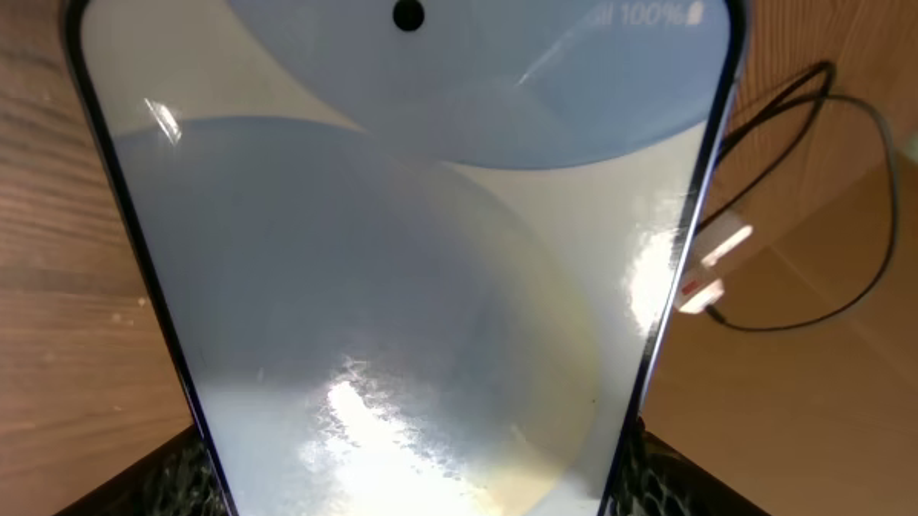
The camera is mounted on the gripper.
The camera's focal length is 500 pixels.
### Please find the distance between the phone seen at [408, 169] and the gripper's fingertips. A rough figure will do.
6 centimeters from the fingertips.

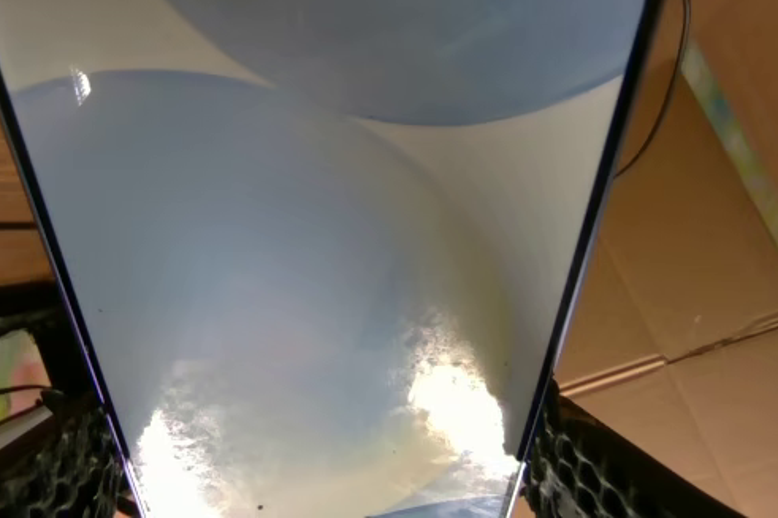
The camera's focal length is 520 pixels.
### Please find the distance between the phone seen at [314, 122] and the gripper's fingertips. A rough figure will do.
6 centimeters from the fingertips.

